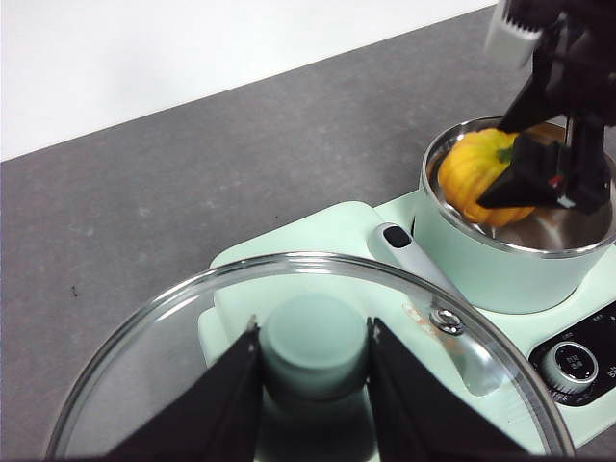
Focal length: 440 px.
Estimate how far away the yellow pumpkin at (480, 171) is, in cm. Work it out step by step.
Real span: about 8.3 cm
Opposite edges: (471, 132), (493, 225)
Span in pixels = sqrt((493 - 471)^2 + (225 - 132)^2) = 96 px
Distance from the camera = focal length * real span / span in pixels = 440 * 8.3 / 96 = 38.0 cm
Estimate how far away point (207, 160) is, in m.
0.597
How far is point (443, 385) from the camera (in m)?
0.084
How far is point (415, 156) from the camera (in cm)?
58.3
